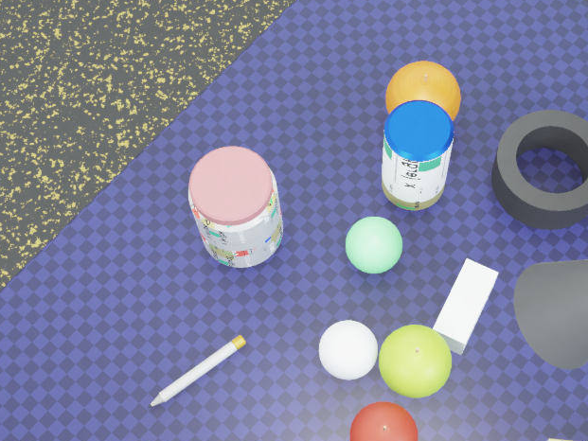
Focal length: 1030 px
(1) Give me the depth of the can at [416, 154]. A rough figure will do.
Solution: 95 cm
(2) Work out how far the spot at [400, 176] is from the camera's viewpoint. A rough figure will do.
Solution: 99 cm
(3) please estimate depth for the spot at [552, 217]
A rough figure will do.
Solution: 102 cm
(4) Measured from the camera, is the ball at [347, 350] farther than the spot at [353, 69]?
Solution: Nope
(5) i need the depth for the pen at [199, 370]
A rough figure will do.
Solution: 100 cm
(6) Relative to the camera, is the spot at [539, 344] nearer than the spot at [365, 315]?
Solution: Yep
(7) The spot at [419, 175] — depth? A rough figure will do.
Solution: 98 cm
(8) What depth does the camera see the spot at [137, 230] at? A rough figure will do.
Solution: 107 cm
